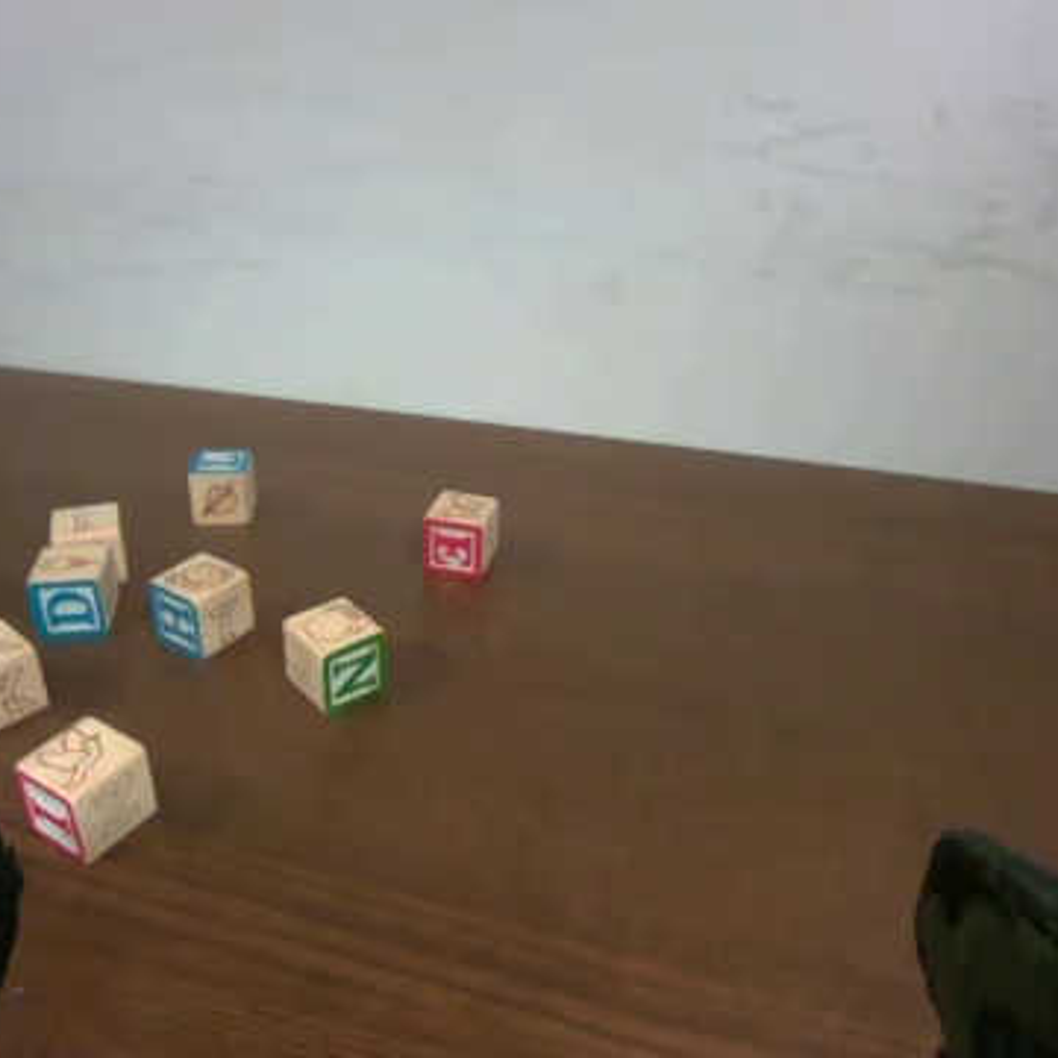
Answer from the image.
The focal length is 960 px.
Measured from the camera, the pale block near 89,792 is 30.1 cm away.
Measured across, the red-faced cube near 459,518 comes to 3.6 cm.
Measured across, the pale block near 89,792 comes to 4.3 cm.
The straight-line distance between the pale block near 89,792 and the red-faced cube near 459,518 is 21.8 cm.
